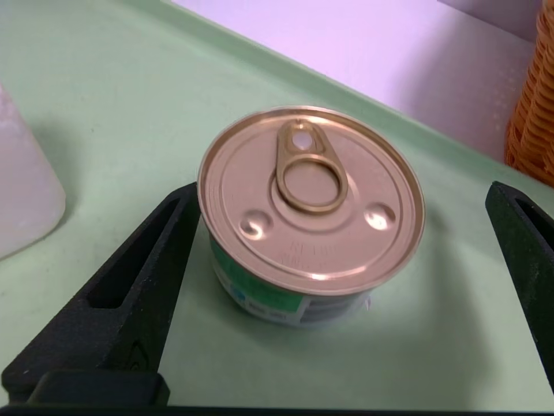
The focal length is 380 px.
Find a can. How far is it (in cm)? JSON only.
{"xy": [311, 195], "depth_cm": 10.9}
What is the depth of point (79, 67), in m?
0.169
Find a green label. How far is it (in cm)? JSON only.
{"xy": [273, 296], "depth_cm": 10.0}
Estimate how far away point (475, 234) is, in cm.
15.6
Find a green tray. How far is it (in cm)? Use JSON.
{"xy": [129, 78], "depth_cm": 17.1}
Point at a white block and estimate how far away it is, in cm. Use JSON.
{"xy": [0, 192], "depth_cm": 9.9}
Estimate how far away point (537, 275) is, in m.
0.090
